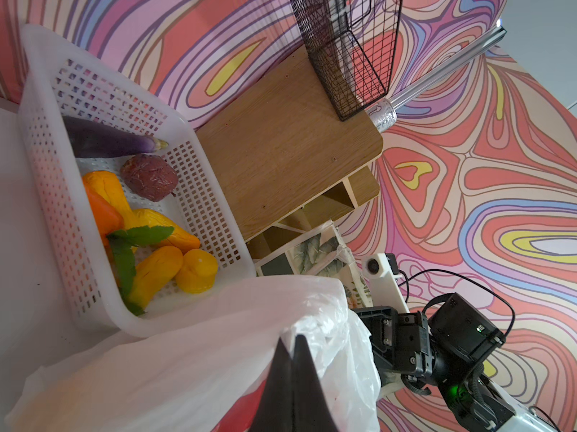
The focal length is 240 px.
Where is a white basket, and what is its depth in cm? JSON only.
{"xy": [73, 86], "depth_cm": 32.8}
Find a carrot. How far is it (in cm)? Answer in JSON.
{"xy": [109, 218], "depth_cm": 27.0}
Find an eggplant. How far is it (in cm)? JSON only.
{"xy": [97, 140], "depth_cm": 34.4}
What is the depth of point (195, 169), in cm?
48.0
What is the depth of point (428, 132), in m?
0.78
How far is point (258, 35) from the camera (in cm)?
44.0
